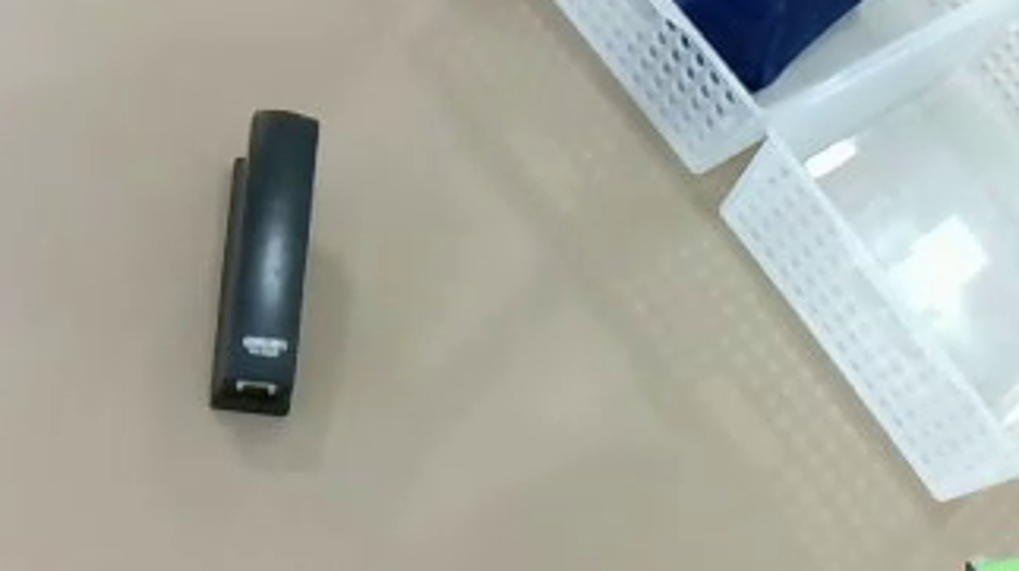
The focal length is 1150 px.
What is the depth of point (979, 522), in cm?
56.4
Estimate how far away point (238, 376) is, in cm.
42.7
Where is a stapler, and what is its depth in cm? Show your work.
Location: (263, 260)
Opposite edges: (250, 410), (280, 112)
Size in pixels = sqrt((280 - 250)^2 + (410 - 112)^2) = 300 px
True size: about 12.0 cm
Distance from the camera = focal length * true size / size in pixels = 1150 * 12.0 / 300 = 46.0 cm
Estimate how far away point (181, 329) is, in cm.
46.1
